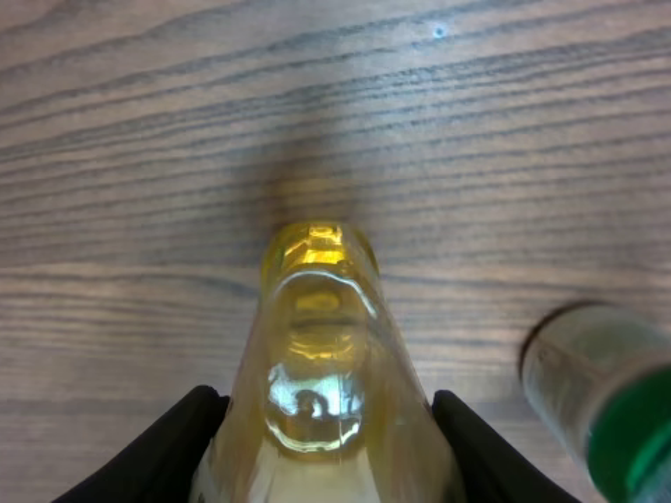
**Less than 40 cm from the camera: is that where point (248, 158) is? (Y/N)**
Y

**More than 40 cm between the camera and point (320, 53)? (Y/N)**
N

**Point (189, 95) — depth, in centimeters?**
Around 19.5 cm.

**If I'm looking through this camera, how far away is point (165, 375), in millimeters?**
It's about 228 mm away.

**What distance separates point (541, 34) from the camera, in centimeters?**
Around 19.2 cm.

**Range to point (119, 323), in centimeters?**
I'd estimate 22.0 cm.

